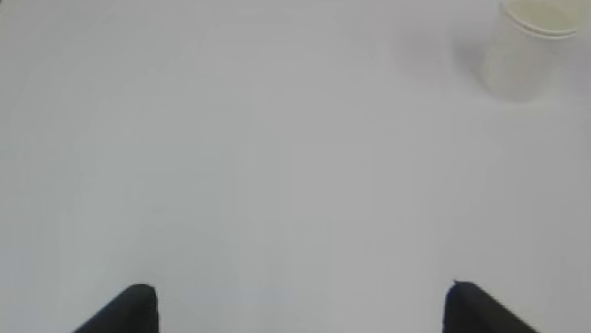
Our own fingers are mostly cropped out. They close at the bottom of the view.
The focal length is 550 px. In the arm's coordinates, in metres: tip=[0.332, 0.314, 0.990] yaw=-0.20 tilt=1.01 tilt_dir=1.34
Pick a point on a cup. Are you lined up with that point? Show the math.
Cup: pixel (544, 9)
Spot straight below the gripper: below the image
Gap right in the image ≈ 0.209 m
Gap up in the image ≈ 0.333 m
Image right, in the arm's axes = (cos(yaw), sin(yaw)) = (cos(-0.20), sin(-0.20)) = (0.980, -0.199)
Image up, in the arm's axes = (-sin(yaw), cos(yaw)) = (0.199, 0.980)
Move = gap right * image right + gap up * image up = 0.209 * (0.980, -0.199) + 0.333 * (0.199, 0.980) = (0.271, 0.285) m
Target = tip + move = (0.332, 0.314) + (0.271, 0.285) = (0.603, 0.599) m
Distance to move = sqrt(0.271^2 + 0.285^2) = 0.393 m
Lined up (within 0.02 m)? 0.393 >= 0.02, so no
